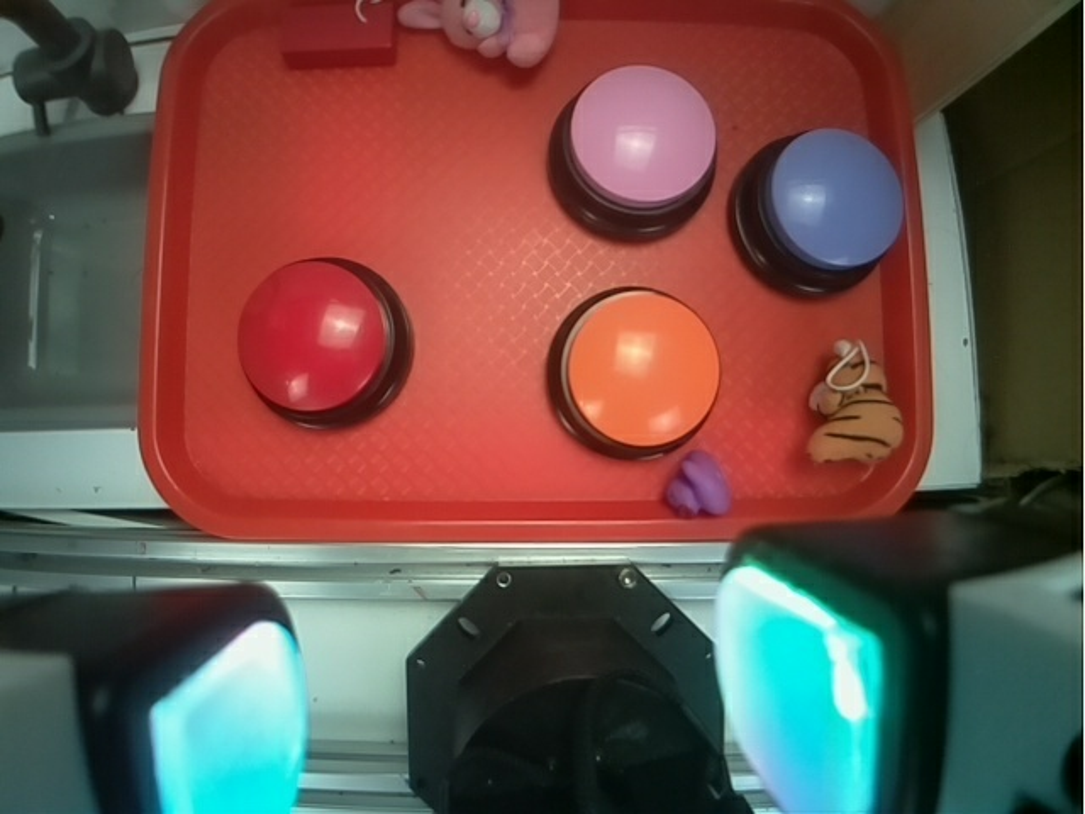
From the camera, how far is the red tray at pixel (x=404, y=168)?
30.1 cm.
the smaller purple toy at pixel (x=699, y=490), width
2.9 cm.
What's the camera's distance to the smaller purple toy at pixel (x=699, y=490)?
28.1 cm.
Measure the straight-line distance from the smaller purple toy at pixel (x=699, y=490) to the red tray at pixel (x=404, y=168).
23.2 cm.
